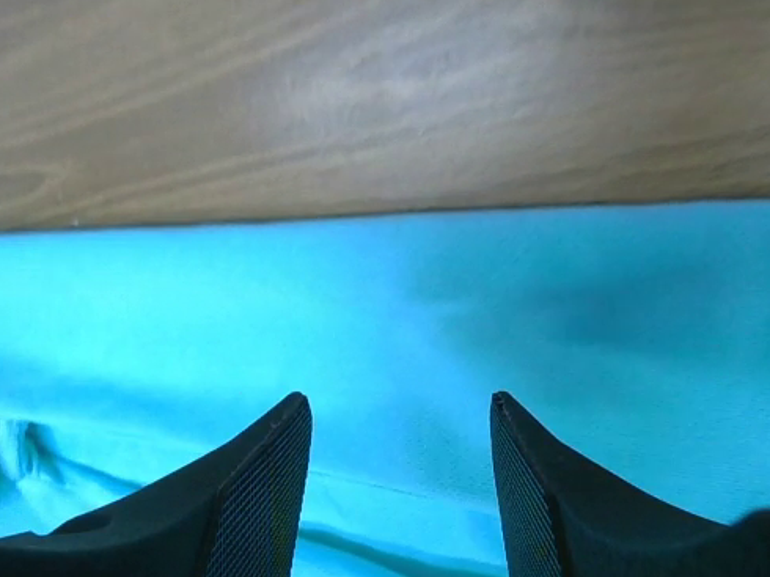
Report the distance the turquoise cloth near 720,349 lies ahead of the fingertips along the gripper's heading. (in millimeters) 11 millimeters
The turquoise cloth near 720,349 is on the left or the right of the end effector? right
